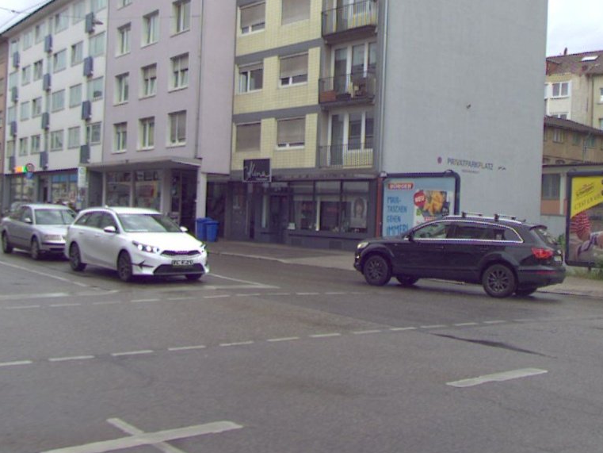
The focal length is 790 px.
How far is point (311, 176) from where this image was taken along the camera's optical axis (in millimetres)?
32256

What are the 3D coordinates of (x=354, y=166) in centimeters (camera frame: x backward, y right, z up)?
(-3253, 217, 237)

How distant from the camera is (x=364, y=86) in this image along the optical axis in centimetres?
3227

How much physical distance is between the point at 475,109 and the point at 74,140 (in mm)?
29356

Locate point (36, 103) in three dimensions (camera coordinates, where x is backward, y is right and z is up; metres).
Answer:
(-59.43, -20.26, 9.06)

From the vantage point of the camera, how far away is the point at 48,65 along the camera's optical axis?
5696 centimetres

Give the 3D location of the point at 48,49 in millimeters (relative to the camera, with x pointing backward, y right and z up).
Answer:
(-56593, -18454, 12402)

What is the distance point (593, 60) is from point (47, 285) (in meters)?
74.3

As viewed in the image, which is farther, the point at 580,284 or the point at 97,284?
the point at 580,284

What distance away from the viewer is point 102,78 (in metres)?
48.5

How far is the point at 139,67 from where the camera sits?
4369cm

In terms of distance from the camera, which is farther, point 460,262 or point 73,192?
point 73,192

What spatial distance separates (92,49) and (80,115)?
432 cm

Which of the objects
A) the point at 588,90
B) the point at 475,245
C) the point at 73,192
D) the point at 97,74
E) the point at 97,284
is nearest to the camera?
the point at 97,284

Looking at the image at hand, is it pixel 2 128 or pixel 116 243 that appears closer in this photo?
pixel 116 243

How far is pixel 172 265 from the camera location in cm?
1565

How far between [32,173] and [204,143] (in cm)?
1858

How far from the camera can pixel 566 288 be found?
2098 centimetres

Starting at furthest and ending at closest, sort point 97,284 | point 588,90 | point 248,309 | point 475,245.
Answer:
point 588,90 > point 475,245 > point 97,284 > point 248,309

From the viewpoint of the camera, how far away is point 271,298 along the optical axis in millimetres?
14446

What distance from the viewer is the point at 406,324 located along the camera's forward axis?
11690mm

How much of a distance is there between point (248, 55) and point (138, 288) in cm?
2383

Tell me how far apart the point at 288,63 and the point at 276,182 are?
518 centimetres
